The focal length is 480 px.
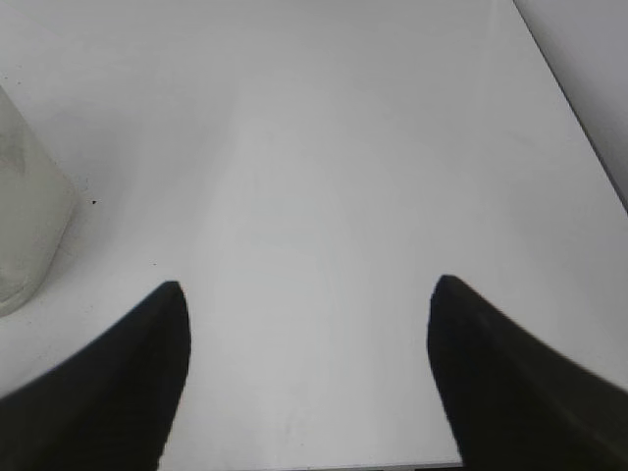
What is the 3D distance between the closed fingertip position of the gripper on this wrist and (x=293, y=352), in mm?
230

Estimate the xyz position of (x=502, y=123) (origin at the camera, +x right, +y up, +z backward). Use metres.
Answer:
(0.182, 0.092, -0.473)

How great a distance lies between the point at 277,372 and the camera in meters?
0.33

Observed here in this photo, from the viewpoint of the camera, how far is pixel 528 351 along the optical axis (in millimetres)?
84

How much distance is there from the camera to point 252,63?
20.68 inches

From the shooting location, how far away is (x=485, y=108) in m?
0.48

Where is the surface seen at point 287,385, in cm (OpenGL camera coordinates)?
(-2.0, -11.3, -32.6)

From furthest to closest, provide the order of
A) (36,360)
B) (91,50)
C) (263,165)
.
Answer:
(91,50)
(263,165)
(36,360)

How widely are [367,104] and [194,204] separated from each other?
0.20 metres

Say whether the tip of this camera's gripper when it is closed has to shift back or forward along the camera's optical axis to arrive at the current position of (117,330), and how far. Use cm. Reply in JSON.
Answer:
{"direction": "back", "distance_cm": 2.8}

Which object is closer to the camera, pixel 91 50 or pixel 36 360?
pixel 36 360

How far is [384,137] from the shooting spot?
0.46 m

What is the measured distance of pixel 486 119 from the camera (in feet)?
1.56

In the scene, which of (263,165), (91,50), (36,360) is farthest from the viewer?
(91,50)

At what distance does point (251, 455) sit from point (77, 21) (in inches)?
20.56

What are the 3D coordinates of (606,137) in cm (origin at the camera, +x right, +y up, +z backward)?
(28.9, 7.9, -48.2)

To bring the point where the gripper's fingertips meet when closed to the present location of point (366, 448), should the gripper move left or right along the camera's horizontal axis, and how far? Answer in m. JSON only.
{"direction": "right", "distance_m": 0.033}

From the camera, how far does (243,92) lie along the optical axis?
498 mm

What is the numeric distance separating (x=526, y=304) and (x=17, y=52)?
57.2cm

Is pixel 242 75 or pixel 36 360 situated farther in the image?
pixel 242 75

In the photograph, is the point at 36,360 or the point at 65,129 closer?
the point at 36,360

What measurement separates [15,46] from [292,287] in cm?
43.6

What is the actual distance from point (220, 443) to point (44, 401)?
262 millimetres

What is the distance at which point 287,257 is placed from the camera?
384 mm

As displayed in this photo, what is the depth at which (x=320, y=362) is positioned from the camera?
0.34 meters

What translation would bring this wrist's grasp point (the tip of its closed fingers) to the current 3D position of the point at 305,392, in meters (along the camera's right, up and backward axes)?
(-0.006, -0.092, -0.202)

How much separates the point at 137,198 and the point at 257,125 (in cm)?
13.3
